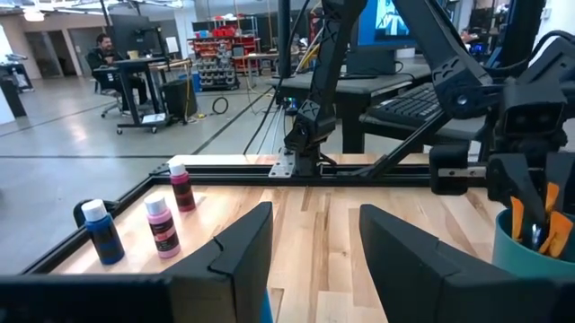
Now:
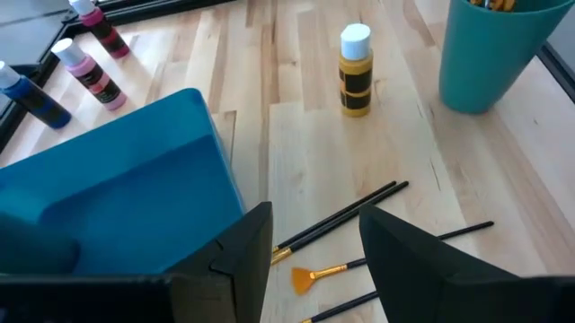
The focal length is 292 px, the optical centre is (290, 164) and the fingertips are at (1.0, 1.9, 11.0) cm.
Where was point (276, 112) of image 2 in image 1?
[324, 300]
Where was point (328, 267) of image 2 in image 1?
out of view
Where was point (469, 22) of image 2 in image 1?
[517, 258]
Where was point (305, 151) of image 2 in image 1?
out of view
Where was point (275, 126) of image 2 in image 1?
[322, 316]
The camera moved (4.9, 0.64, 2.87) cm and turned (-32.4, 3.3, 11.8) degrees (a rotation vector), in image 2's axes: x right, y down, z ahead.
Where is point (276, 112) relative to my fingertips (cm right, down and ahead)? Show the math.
Same point in image 1: (324, 300)
Lens distortion: small
Corrected for the turn = (324, 300) rotated by (32.4, -3.3, -11.8) degrees = (313, 120)
Shift in x = 313 - 276 = 37 px
Pixels from centre = 313 - 290 = 23 px
Depth = (focal length * move right - pixels from centre * move ahead) / shift = (292 * 4.9 - 23 * 2.87) / 37 = (1430.8 - 66.01) / 37 = 1364.79 / 37 = 36.9 cm
Right of the camera = (x - centre x) * depth / focal length = (276 - 290) * 36.9 / 292 = -1.8 cm
Down from the camera = (y - centre y) * depth / focal length = (112 - 164) * 36.9 / 292 = -6.6 cm
Offset = (right, down, depth) - fingertips = (-1.8, -6.6, 36.9) - (1.0, 1.9, 11.0) = (-2.8, -8.5, 25.9) cm
Between the fingers? no
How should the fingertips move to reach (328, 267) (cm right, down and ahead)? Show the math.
Same point in image 1: out of view, so can't triangulate
Depth by eye ~ 25.2 cm
Right of the camera = (x - centre x) * depth / focal length = (328 - 290) * 25.2 / 292 = 3.3 cm
Down from the camera = (y - centre y) * depth / focal length = (267 - 164) * 25.2 / 292 = 8.9 cm
Offset = (right, down, depth) - fingertips = (3.3, 8.9, 25.2) - (1.0, 1.9, 11.0) = (2.3, 7.0, 14.2) cm
Between the fingers? no
